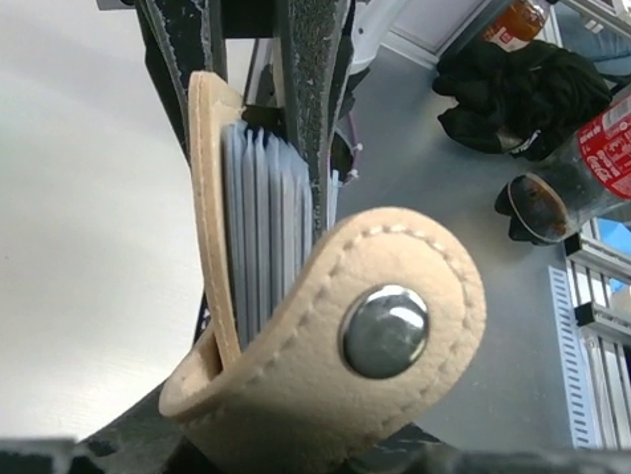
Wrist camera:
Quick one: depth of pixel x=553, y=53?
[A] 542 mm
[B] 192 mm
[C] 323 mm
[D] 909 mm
[D] 909 mm
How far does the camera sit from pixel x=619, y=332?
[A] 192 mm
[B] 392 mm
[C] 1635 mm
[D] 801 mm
[D] 801 mm
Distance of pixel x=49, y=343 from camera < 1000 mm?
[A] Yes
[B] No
[A] Yes
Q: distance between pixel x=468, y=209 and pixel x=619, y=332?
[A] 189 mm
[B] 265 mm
[B] 265 mm
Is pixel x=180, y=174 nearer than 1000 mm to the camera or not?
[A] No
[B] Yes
[B] Yes
